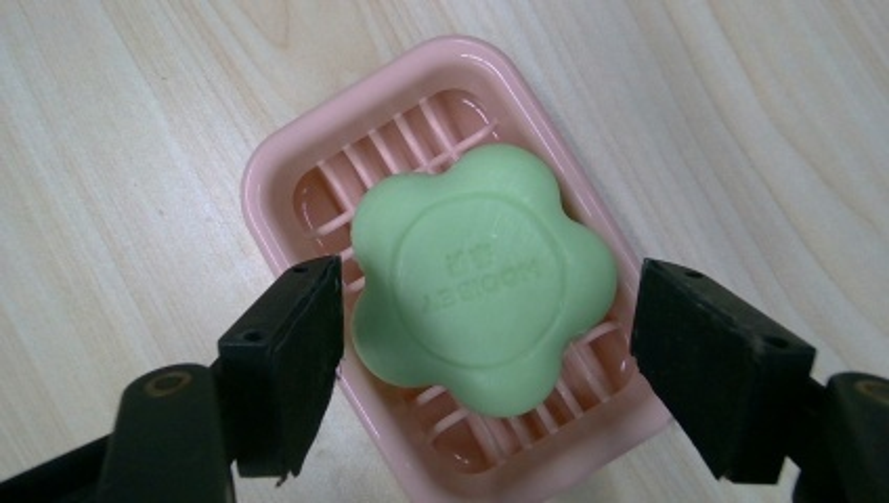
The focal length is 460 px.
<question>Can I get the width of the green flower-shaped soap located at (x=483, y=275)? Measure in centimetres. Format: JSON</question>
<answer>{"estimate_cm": 5.8}</answer>
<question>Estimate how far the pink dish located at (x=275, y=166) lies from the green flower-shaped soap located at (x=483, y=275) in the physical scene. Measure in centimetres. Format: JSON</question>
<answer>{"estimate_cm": 6.5}</answer>
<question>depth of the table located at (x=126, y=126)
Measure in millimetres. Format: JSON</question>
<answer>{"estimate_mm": 159}</answer>
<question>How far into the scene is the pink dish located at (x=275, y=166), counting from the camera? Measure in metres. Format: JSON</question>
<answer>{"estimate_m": 0.123}</answer>
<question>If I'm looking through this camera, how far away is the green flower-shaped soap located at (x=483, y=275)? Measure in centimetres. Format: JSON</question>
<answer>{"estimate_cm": 10.1}</answer>
